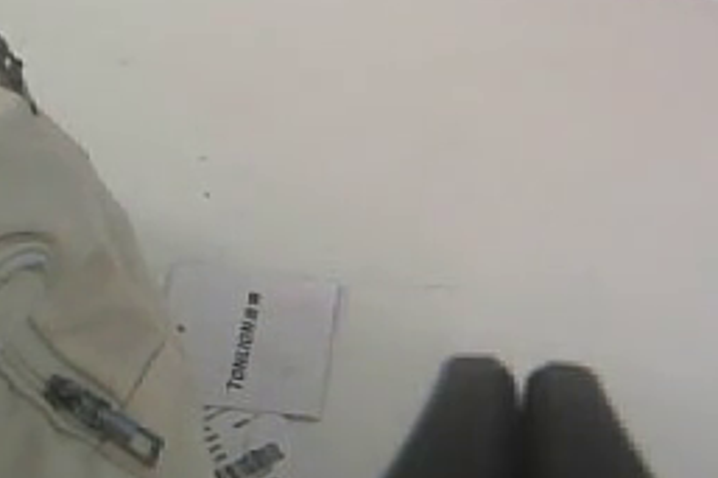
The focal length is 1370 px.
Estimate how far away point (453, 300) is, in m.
0.59
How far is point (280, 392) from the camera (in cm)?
53.8
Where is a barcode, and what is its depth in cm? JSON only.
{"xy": [258, 459], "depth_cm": 51.4}
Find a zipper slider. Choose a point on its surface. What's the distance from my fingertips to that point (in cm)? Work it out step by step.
Where the fingertips would meet: pixel (512, 465), depth ≈ 12.0 cm
Zipper slider: pixel (65, 395), depth ≈ 42.7 cm
Ahead = object depth - fingertip depth = 42.7 - 12.0 = 30.7 cm
Right of the fingertips ≈ -13.9 cm
Down from the fingertips ≈ 6.0 cm
Straight-line distance = √(ahead² + right² + down²) = √(30.7² + (-13.9)² + 6.0²) = 34.2 cm
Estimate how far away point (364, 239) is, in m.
0.60
